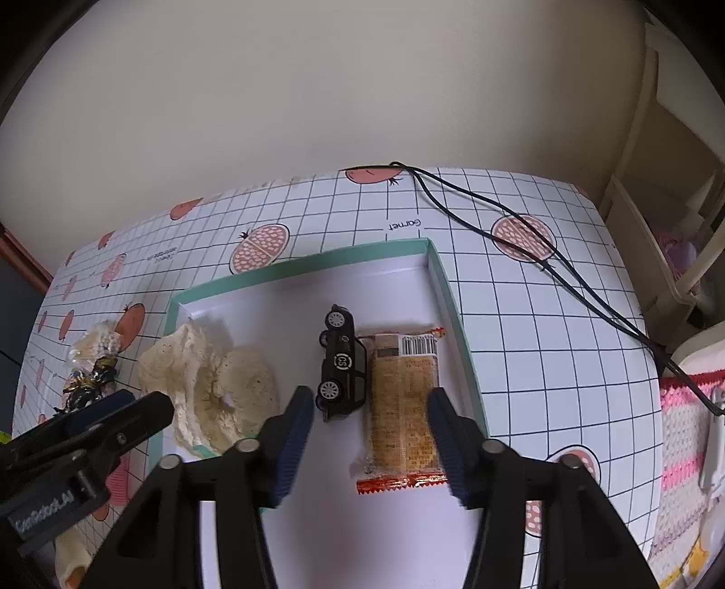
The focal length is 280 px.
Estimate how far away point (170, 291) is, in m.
0.233
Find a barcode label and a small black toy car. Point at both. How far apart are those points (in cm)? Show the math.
Barcode label: at (408, 344), depth ≈ 14.7 cm
Small black toy car: at (343, 387), depth ≈ 13.9 cm
Offset in the image plane ≈ 4.0 cm
Depth offset = 14.7 - 13.9 = 0.8 cm
Straight-line distance = √(offset in the image plane² + depth offset²) = √(4.0² + 0.8²) = 4.1 cm
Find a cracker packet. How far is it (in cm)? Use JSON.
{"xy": [401, 456], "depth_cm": 12.3}
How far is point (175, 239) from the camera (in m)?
0.275
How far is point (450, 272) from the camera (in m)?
0.197
